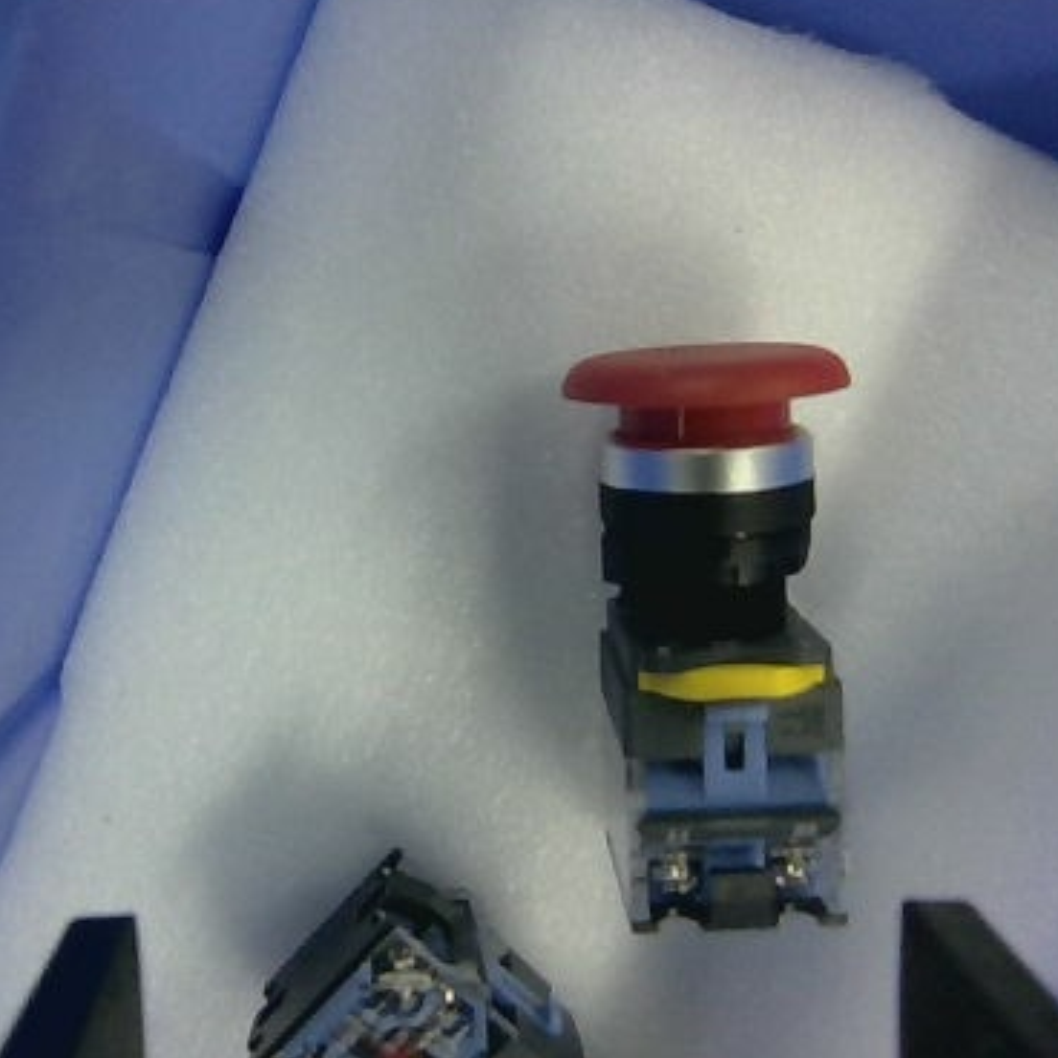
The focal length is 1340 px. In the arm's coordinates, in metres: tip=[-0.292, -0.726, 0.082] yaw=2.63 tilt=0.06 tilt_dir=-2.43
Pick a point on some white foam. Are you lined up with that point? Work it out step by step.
White foam: pixel (539, 162)
Spot straight below the gripper: (481, 795)
Offset right in the picture: about 0.011 m
Offset up in the picture: about 0.100 m
Picture right, in the arm's axes = (cos(yaw), sin(yaw)) = (cos(2.63), sin(2.63)) = (-0.872, 0.490)
Picture up, in the arm's axes = (-sin(yaw), cos(yaw)) = (-0.490, -0.872)
Move = offset right * picture right + offset up * picture up = 0.011 * (-0.872, 0.490) + 0.100 * (-0.490, -0.872) = (-0.059, -0.082) m
Goal = tip + move = (-0.292, -0.726) + (-0.059, -0.082) = (-0.351, -0.808) m
Length of the move = sqrt((-0.059)^2 + (-0.082)^2) = 0.101 m
Lined up (within 0.02 m)? 0.101 >= 0.02, so no
